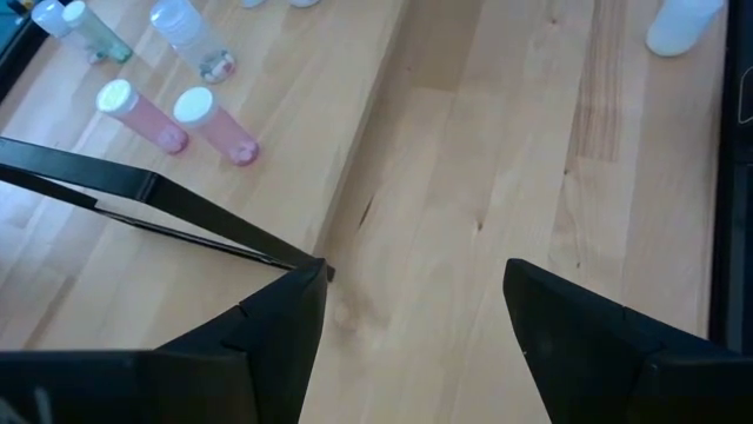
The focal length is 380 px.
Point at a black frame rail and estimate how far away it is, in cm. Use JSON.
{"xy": [35, 164], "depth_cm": 14.2}
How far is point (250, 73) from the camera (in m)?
0.32
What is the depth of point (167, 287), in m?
0.32
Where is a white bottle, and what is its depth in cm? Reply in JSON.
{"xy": [673, 27], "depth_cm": 27.4}
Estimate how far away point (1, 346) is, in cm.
32.9
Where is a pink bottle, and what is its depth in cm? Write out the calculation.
Location: (121, 101)
Edge pixels: (135, 131), (152, 104)
Size in pixels = √((152 − 135)² + (131 − 104)²) = 32 px
Real size ≈ 2.3 cm
Distance = focal length × real size ÷ size in pixels = 380 × 2.3 ÷ 32 = 27.3 cm
